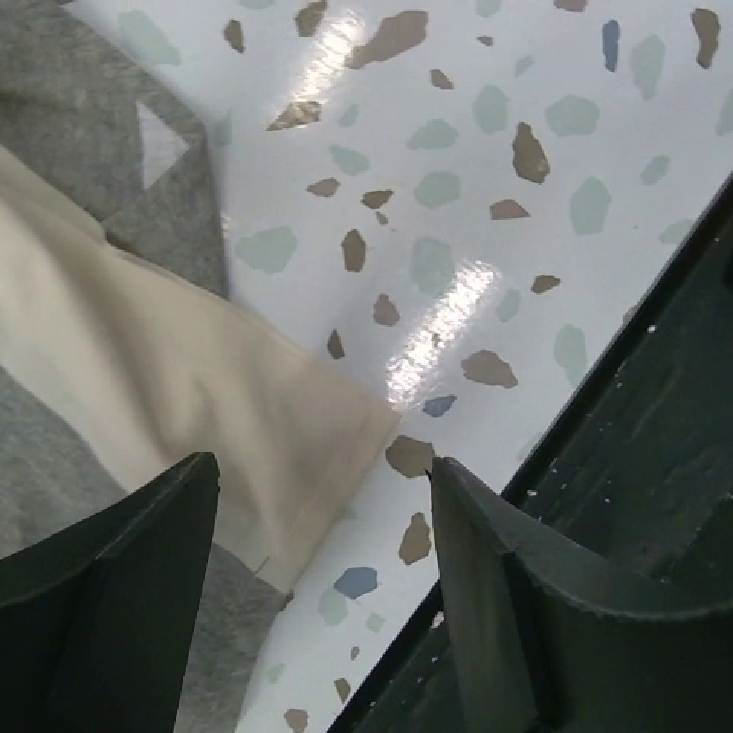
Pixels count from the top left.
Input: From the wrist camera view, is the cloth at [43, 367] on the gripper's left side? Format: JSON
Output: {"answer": true}
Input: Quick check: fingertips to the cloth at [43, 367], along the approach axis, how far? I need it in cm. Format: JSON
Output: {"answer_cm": 5.1}
